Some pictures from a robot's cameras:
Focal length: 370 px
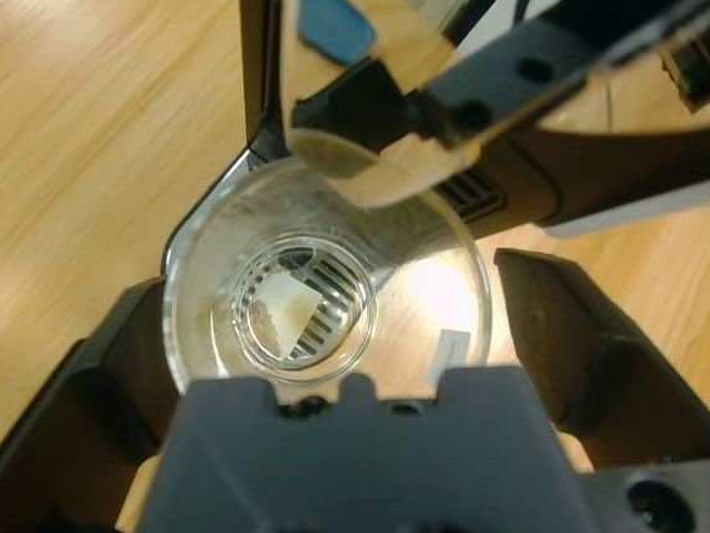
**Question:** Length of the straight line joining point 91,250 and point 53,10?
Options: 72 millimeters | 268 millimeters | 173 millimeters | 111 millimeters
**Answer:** 111 millimeters

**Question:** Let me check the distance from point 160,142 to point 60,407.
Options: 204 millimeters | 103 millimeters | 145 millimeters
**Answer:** 145 millimeters

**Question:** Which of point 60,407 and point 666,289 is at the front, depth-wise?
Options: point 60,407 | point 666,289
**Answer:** point 60,407

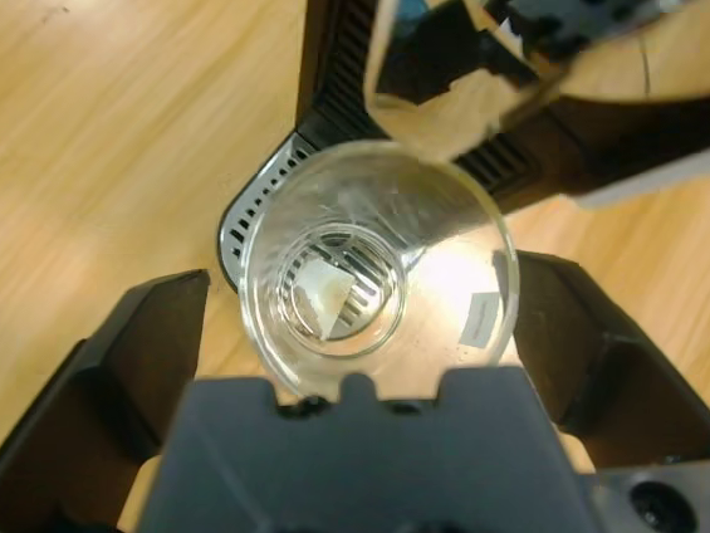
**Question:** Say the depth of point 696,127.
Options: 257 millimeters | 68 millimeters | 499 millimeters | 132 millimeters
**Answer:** 68 millimeters

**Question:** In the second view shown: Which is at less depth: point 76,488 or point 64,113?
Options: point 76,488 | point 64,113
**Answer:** point 76,488

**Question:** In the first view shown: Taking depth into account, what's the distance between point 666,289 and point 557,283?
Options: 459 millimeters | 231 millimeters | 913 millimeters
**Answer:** 231 millimeters

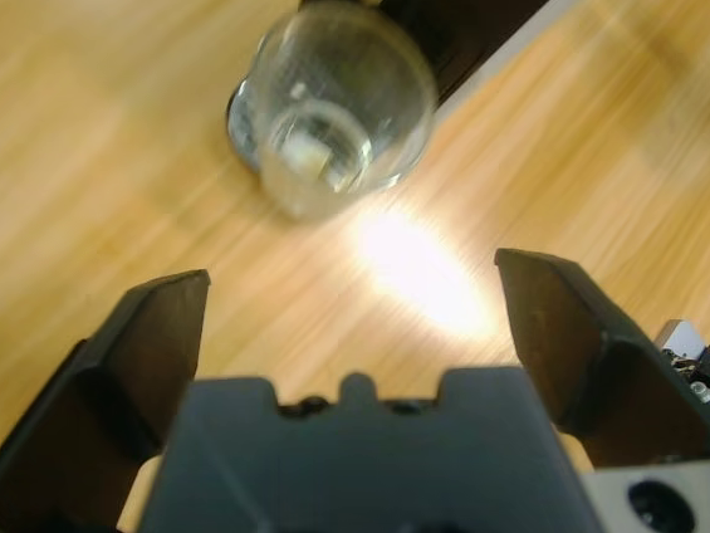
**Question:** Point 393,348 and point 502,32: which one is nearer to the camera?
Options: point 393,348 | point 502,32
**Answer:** point 502,32

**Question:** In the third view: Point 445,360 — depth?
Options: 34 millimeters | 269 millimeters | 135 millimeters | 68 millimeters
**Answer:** 269 millimeters

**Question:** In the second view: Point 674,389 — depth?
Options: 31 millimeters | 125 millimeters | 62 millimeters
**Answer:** 62 millimeters

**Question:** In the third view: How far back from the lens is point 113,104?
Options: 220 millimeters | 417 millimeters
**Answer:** 220 millimeters

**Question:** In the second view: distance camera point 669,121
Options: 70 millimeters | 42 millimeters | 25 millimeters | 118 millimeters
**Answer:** 70 millimeters

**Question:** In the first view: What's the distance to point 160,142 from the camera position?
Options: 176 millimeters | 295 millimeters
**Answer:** 176 millimeters

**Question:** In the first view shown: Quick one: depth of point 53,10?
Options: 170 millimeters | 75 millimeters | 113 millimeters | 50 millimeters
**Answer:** 170 millimeters

